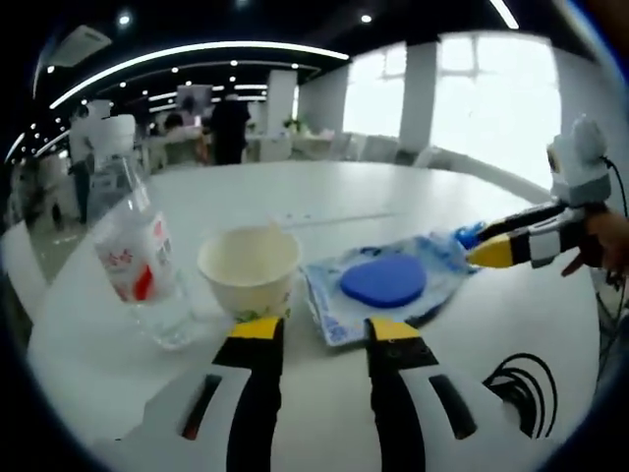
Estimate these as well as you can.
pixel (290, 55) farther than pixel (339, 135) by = 1.3 metres.
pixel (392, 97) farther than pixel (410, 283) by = 2.6 metres.
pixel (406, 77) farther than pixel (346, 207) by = 1.9 metres.
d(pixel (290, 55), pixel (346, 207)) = 5.3 metres.
